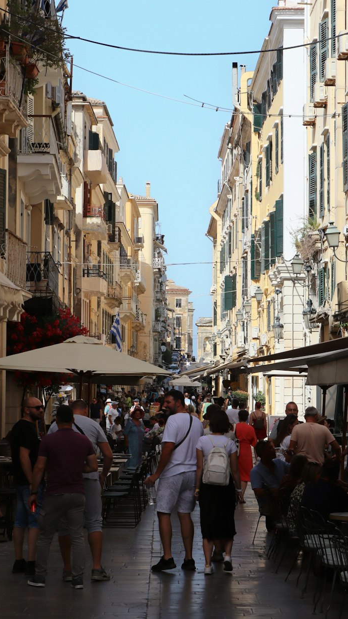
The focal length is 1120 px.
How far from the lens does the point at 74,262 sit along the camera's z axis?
50.1 meters

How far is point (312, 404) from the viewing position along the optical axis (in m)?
35.9

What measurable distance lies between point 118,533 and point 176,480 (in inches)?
158

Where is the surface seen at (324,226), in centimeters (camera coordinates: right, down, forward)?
(412, -227, 3060)

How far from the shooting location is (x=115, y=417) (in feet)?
114

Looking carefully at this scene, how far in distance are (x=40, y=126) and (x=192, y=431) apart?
69.6 ft

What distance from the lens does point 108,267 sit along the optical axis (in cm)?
6583

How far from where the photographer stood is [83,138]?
183 ft

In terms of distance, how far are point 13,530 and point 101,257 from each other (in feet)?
168

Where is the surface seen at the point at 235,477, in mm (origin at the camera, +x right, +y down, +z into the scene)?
(703, 1919, 12730)

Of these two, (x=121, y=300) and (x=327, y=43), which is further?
(x=121, y=300)

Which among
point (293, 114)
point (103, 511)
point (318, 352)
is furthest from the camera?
point (293, 114)

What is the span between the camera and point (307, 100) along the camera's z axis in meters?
37.2

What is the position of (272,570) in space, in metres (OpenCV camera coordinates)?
(1.10, 2.92, 12.43)

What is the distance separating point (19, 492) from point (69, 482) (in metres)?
1.50

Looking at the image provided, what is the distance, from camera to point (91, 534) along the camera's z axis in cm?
1151

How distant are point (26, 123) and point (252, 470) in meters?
10.1

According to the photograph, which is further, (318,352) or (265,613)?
(318,352)

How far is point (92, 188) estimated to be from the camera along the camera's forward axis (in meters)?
60.3

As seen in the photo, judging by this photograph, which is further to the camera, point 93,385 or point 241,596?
point 93,385

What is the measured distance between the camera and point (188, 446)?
12.5 metres

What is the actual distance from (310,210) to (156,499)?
2312 centimetres

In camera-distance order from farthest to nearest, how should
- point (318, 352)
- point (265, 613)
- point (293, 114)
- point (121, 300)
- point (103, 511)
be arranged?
point (121, 300) > point (293, 114) > point (103, 511) > point (318, 352) > point (265, 613)
